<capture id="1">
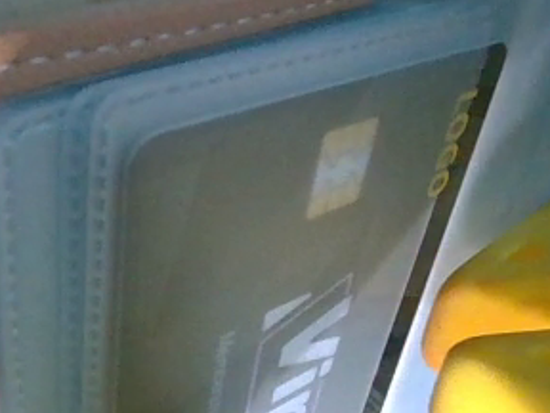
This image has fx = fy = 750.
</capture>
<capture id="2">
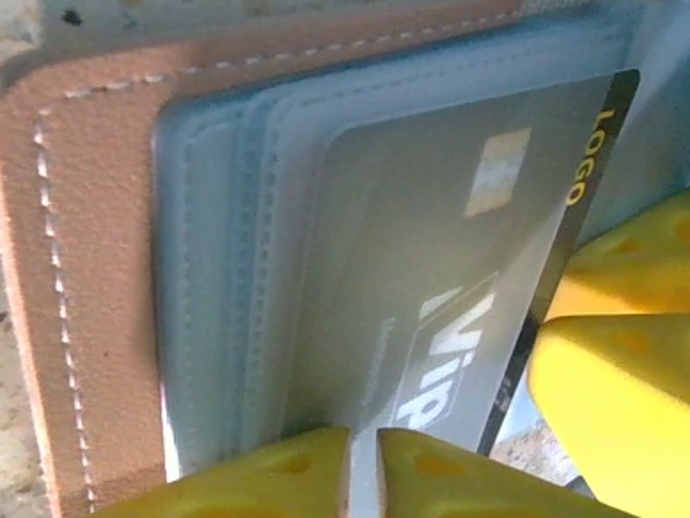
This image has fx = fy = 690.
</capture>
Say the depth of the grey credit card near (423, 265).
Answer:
Approx. 3.4 inches
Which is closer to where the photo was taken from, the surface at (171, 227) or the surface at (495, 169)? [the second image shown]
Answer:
The surface at (171, 227)
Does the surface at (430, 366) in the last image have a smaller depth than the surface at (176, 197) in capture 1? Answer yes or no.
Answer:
No
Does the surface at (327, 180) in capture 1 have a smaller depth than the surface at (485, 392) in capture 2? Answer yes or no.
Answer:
Yes
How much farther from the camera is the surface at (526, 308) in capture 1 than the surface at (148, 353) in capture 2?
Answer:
1.5 inches
